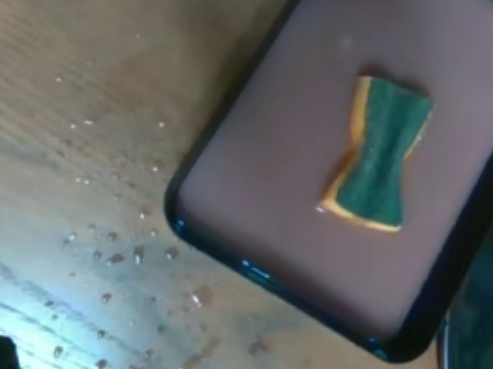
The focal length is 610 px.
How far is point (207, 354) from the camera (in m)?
0.38
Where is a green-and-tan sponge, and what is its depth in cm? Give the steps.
Location: (392, 109)
Edges: (358, 221), (400, 87)
Apparent span = √((400 − 358)² + (221 − 87)²) = 140 px
Actual span ≈ 9.2 cm
Distance = focal length × actual span ÷ apparent span = 610 × 9.2 ÷ 140 = 40.1 cm
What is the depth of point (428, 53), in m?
0.43
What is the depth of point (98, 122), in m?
0.38
